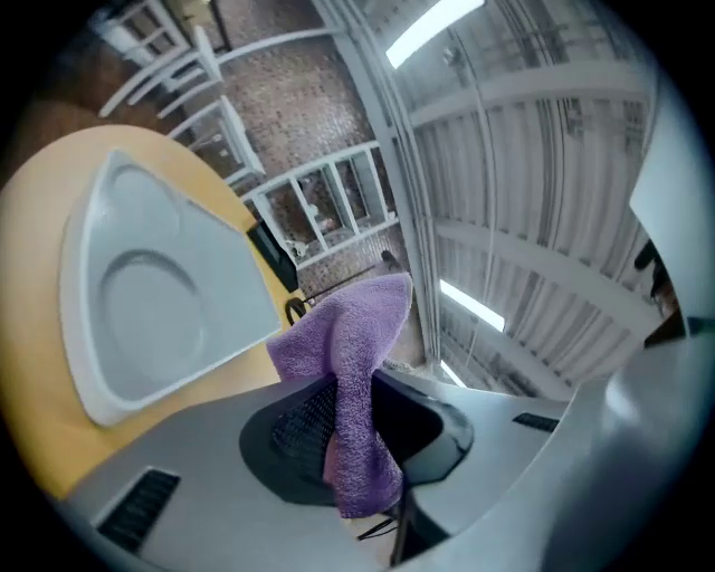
Query: Which is closest to the camera between the spot at pixel (x=282, y=141) and the spot at pixel (x=447, y=337)? Answer in JSON.
Result: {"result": "spot at pixel (x=282, y=141)"}
Query: What's the depth to the spot at pixel (x=483, y=277)? [metres] Answer in JSON.
Result: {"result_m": 2.27}
Query: Between the spot at pixel (x=497, y=279) and the spot at pixel (x=325, y=279), how far is it? [metres] Answer in JSON.
Result: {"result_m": 2.64}
Query: camera to the spot at pixel (x=365, y=266) distance pls
[metres] Answer in JSON.
Result: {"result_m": 2.89}
Query: How far is the spot at pixel (x=307, y=238) from where the picture was taken? [metres] Answer in JSON.
Result: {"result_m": 2.33}
Query: please estimate depth for the spot at pixel (x=497, y=279)
[metres] Answer in JSON.
Result: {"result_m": 2.03}
Query: From the camera, how far is the spot at pixel (x=325, y=279)? [metres] Answer in JSON.
Result: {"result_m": 2.74}
